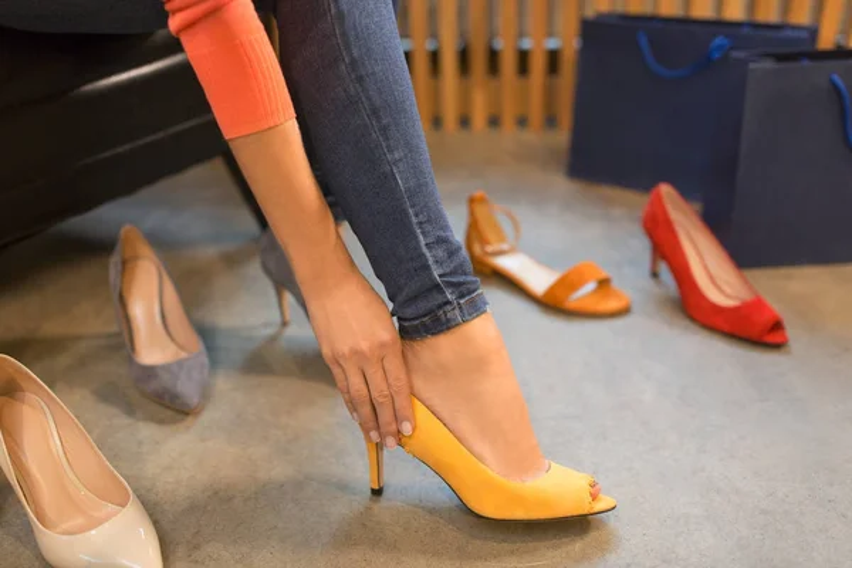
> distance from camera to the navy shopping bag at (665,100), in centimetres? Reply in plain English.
The navy shopping bag at (665,100) appears at a camera distance of 179.6 centimetres.
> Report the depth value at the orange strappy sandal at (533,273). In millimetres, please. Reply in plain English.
Looking through the camera, the orange strappy sandal at (533,273) is about 1570 millimetres away.
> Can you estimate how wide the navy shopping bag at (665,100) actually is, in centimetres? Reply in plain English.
The width of the navy shopping bag at (665,100) is 39.3 centimetres.
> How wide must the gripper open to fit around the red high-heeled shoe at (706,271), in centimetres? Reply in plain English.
The red high-heeled shoe at (706,271) is approximately 7.2 centimetres in width.
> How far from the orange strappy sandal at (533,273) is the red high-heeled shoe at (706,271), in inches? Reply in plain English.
The direct distance between the red high-heeled shoe at (706,271) and the orange strappy sandal at (533,273) works out to 8.2 inches.
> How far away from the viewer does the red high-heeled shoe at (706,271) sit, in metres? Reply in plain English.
The red high-heeled shoe at (706,271) sits 1.516 metres from the camera.
